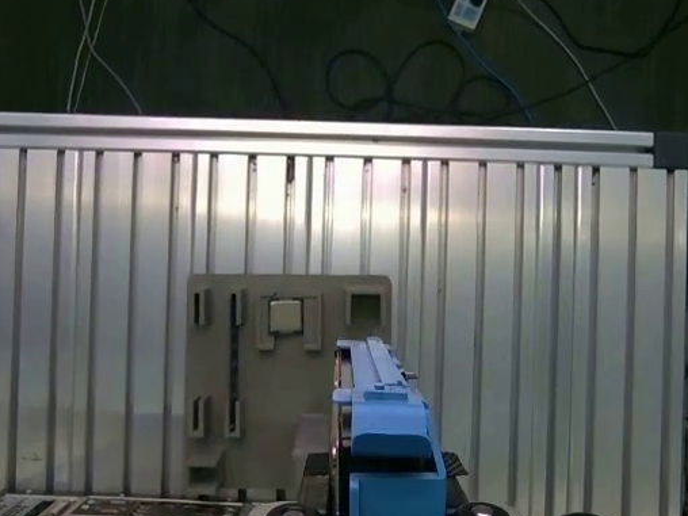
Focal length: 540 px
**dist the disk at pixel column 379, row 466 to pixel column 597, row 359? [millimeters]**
~504 mm.

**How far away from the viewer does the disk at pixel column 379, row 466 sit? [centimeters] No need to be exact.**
~12 cm.

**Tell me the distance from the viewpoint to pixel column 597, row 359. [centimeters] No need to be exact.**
~55 cm.

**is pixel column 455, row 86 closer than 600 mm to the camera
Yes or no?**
No.

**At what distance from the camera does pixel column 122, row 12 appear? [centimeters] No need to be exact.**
~143 cm.

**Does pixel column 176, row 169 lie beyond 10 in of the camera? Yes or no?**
Yes.

